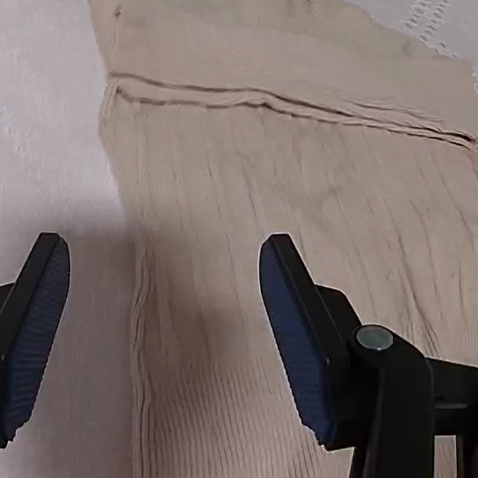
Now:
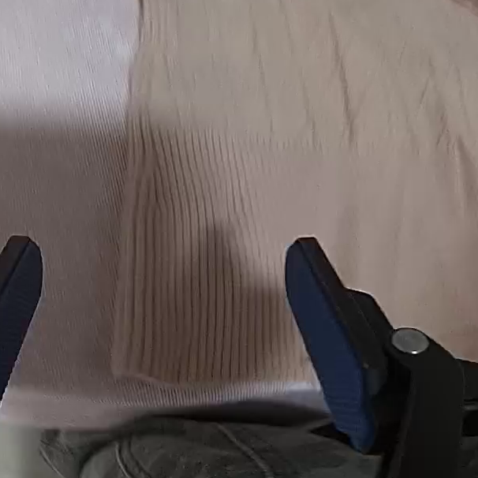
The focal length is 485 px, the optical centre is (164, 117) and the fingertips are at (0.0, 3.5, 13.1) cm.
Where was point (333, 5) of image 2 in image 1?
[304, 205]
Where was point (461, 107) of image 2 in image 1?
[428, 271]
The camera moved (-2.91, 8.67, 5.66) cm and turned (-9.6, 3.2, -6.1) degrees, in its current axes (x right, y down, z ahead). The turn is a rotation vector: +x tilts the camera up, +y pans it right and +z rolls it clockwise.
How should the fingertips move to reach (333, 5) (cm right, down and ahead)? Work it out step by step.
Same point in image 1: (304, 205)
Lens distortion: too large to triangulate
Depth by eye ≈ 28.4 cm
Right of the camera ≈ 10.5 cm
Down from the camera ≈ -7.0 cm
From the fingertips = (right, down, depth) - fingertips = (10.5, -7.0, 28.4) - (0.0, 3.5, 13.1) = (10.5, -10.5, 15.3) cm
Between the fingers? no
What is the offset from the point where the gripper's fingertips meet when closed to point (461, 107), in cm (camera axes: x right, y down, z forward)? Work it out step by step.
Same point in image 1: (428, 271)
Lens distortion: too large to triangulate
Depth by eye ≈ 28.0 cm
Right of the camera ≈ 19.8 cm
Down from the camera ≈ -0.7 cm
From the fingertips = (right, down, depth) - fingertips = (19.8, -0.7, 28.0) - (0.0, 3.5, 13.1) = (19.8, -4.2, 14.9) cm
Between the fingers? no
